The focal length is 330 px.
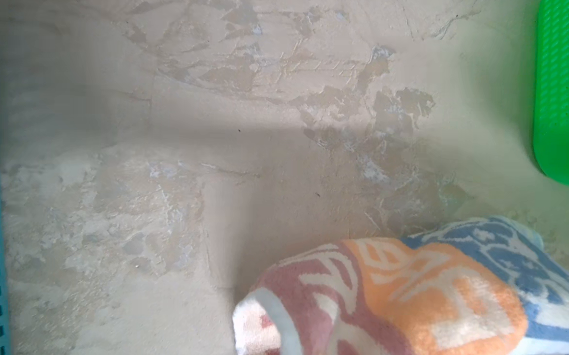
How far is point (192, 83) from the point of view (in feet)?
0.83

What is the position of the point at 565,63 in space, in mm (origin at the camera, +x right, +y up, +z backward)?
(243, 92, -267)

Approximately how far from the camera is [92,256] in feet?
0.74

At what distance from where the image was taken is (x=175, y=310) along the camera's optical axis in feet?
0.75

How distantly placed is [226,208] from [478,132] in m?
0.24

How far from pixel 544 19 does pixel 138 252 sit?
41.2 cm

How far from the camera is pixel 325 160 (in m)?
0.26

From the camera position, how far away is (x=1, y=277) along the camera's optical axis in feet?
0.67

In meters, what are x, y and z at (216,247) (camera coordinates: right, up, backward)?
(-0.049, -0.048, -0.240)

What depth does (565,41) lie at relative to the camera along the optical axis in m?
0.27

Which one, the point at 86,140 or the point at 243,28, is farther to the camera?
the point at 243,28

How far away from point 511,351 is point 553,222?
245mm

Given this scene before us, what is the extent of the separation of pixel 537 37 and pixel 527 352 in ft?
1.01

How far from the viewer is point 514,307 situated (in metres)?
0.14

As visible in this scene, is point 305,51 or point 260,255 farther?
point 305,51

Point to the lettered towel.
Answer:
(432, 323)

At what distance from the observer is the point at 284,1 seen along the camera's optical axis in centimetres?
27.7
